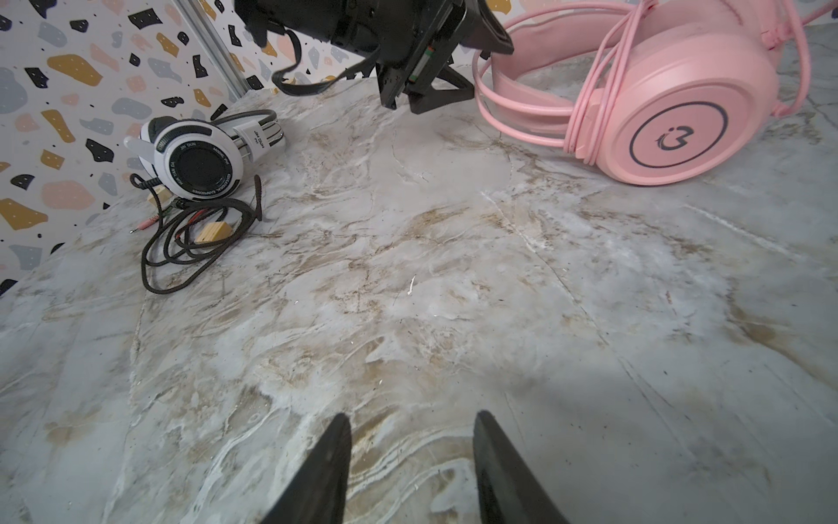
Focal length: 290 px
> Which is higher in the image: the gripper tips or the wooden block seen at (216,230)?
The wooden block seen at (216,230)
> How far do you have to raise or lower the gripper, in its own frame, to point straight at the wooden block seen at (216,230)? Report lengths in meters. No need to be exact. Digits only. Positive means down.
0.04
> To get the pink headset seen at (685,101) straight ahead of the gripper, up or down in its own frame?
up
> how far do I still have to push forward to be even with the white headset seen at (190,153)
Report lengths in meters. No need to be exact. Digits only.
0.32
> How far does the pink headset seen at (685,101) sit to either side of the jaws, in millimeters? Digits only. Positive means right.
183
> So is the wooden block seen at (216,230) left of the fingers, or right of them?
left
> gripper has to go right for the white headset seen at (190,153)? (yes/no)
No
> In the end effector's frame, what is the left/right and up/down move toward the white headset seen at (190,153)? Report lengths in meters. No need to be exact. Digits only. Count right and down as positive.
[-0.27, -0.03]
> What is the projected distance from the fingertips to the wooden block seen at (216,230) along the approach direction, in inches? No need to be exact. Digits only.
11
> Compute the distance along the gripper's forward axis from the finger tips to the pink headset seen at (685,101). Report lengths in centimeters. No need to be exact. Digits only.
15
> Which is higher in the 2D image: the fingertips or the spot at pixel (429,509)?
The fingertips
